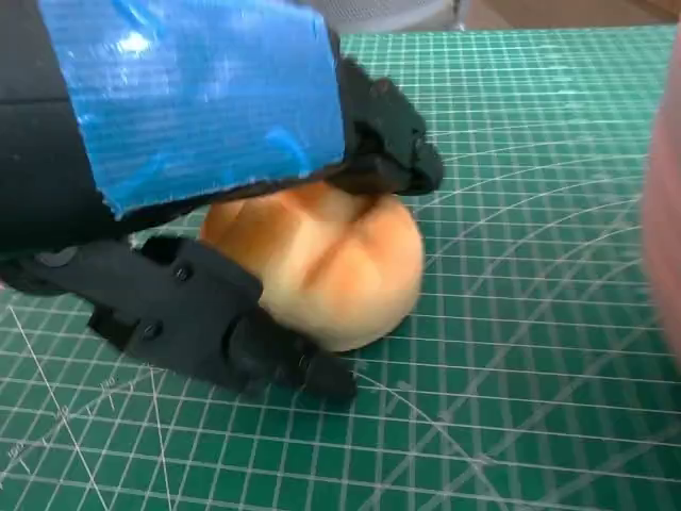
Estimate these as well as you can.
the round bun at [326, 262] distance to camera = 0.12 metres
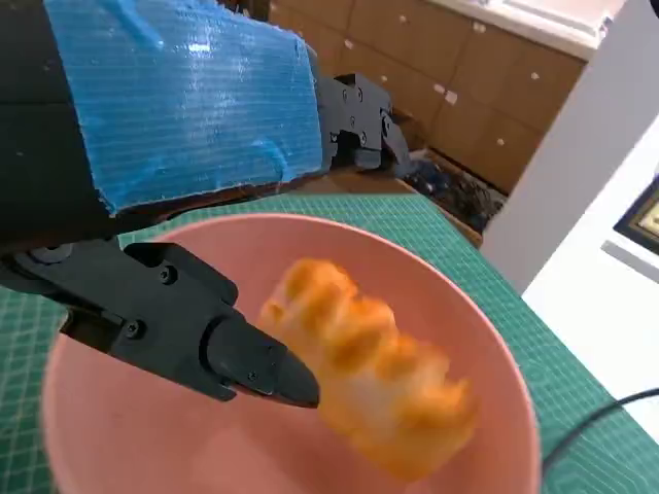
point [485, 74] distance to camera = 1.60 metres
